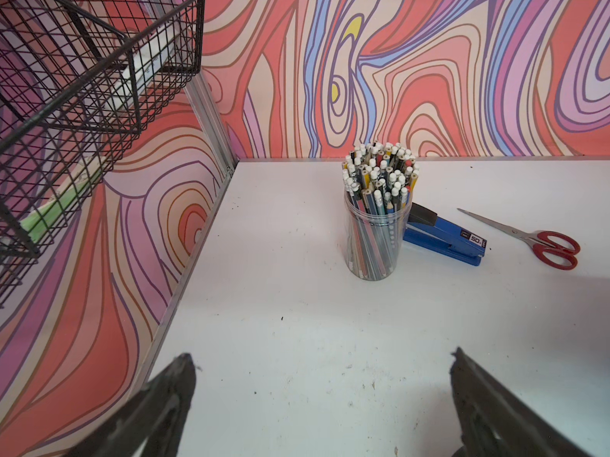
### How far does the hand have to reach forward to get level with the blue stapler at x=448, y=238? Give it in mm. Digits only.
285

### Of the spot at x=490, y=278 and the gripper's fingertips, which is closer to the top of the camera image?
the spot at x=490, y=278

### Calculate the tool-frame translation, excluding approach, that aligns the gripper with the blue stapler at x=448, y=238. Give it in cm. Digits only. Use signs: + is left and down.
(-20.0, 11.5)

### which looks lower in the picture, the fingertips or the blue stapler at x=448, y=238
the fingertips

